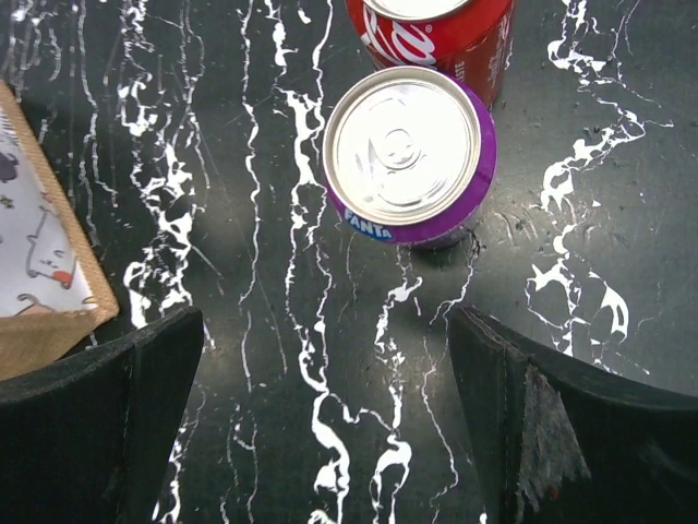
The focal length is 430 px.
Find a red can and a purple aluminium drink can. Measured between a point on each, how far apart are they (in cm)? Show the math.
Red can: pixel (454, 37), depth ~ 14.5 cm
Purple aluminium drink can: pixel (410, 142), depth ~ 14.4 cm
Difference in the image plane ~ 3.9 cm
Depth difference = 14.5 - 14.4 = 0.1 cm
Distance = sqrt(difference in the image plane**2 + depth difference**2) = sqrt(3.9**2 + 0.1**2) = 3.9 cm
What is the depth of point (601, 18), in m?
0.23
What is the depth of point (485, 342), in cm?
11.3
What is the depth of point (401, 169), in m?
0.14
